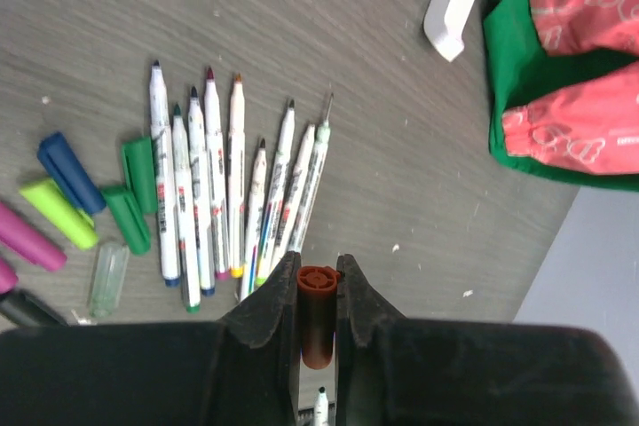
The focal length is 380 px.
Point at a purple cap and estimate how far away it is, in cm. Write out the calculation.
Position in the image: (1, 222)
Edge pixels: (14, 251), (32, 228)
Apparent span = sqrt((32 - 14)**2 + (251 - 228)**2) = 29 px
True span ~ 1.3 cm
Depth = focal length * true span / apparent span = 380 * 1.3 / 29 = 17.0 cm
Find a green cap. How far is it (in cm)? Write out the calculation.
Position in the image: (137, 151)
Edge pixels: (136, 140), (142, 212)
Apparent span = sqrt((142 - 136)**2 + (212 - 140)**2) = 72 px
True span ~ 3.9 cm
Depth = focal length * true span / apparent span = 380 * 3.9 / 72 = 20.6 cm
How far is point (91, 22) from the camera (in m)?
0.17
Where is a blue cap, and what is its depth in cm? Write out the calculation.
Position in the image: (56, 155)
Edge pixels: (45, 138), (93, 213)
Apparent span = sqrt((93 - 45)**2 + (213 - 138)**2) = 89 px
True span ~ 4.0 cm
Depth = focal length * true span / apparent span = 380 * 4.0 / 89 = 17.1 cm
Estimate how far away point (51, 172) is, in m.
0.17
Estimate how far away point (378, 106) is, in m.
0.31
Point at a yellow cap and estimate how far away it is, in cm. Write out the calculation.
Position in the image: (68, 217)
Edge pixels: (33, 183), (96, 243)
Apparent span = sqrt((96 - 33)**2 + (243 - 183)**2) = 87 px
True span ~ 4.1 cm
Depth = focal length * true span / apparent span = 380 * 4.1 / 87 = 17.9 cm
